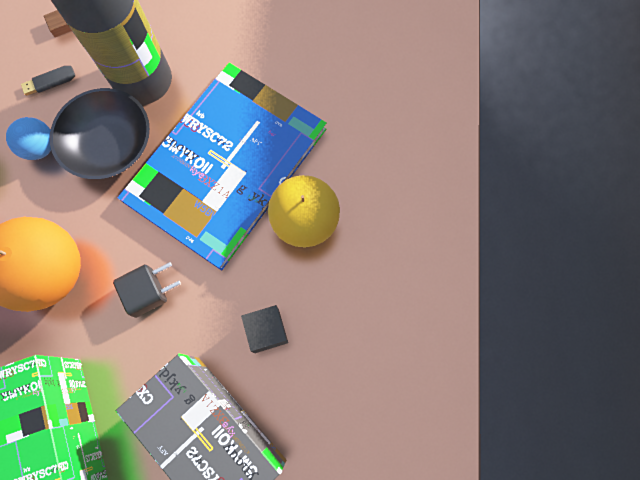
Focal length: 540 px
Compare the depth of the plug at pixel (x=48, y=80) and the charger at pixel (x=142, y=289); which is closer to the camera?
Answer:
The charger.
How far apart, point to point, are the bowl at pixel (x=99, y=133) and the spot at pixel (x=2, y=355)? A rough figure will do. Say it as you would aloud.
Answer:
Twenty-two centimetres.
Report the depth value at the box at pixel (x=198, y=427). A rough figure will do. Say it as you would aloud.
Answer:
Thirty-nine centimetres.
Compute the depth of the bowl at pixel (x=99, y=133) in camera coordinates. A rough figure will do. Say it as you would aloud.
Answer:
Fifty-three centimetres.
